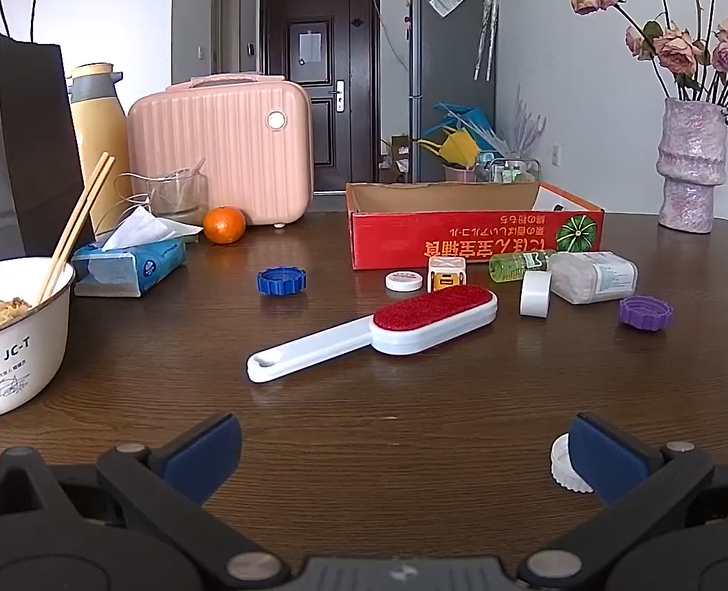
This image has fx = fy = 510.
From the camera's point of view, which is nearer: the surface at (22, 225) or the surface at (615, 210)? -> the surface at (22, 225)
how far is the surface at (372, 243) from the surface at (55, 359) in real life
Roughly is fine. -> 379 millimeters
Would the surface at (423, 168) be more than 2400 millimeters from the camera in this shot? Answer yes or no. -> yes
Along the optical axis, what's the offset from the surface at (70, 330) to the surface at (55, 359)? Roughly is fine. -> -114 millimeters
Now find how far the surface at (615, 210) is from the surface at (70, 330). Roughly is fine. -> 1598 millimeters
